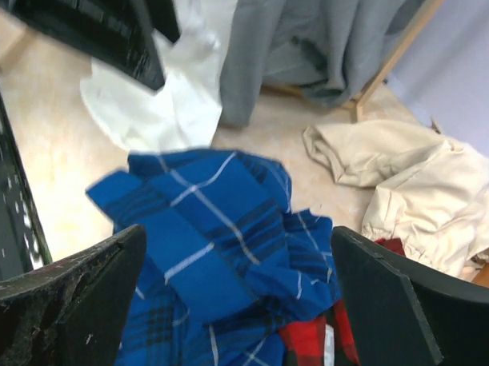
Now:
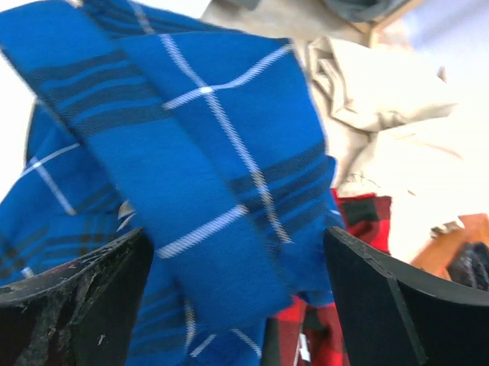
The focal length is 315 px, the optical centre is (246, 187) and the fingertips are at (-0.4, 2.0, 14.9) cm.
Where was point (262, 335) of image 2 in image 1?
[280, 365]
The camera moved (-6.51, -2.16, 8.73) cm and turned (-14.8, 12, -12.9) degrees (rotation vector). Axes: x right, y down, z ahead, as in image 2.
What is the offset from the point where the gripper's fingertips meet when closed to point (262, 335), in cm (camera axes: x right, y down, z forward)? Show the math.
In image 1: (280, 365)
Lens distortion: small
Without the rotation = (280, 365) rotated by (14.8, -12, 12.9) degrees = (185, 267)
Shift in x = 185 - 262 = -77 px
Pixels from centre = 185 - 246 = -61 px
Depth = (focal length * move right - pixels from centre * move ahead) / shift = (315 * (-6.51) - (-61) * 8.73) / (-77) = (-2050.65 - (-532.53)) / (-77) = -1518.12 / (-77) = 19.7 cm
Right of the camera = (x - centre x) * depth / focal length = (262 - 246) * 19.7 / 315 = 1.0 cm
Down from the camera = (y - centre y) * depth / focal length = (335 - 187) * 19.7 / 315 = 9.3 cm
Offset = (right, down, depth) - fingertips = (1.0, 9.3, 19.7) - (-0.4, 2.0, 14.9) = (1.4, 7.3, 4.8) cm
Would the fingertips close on that exact spot? no
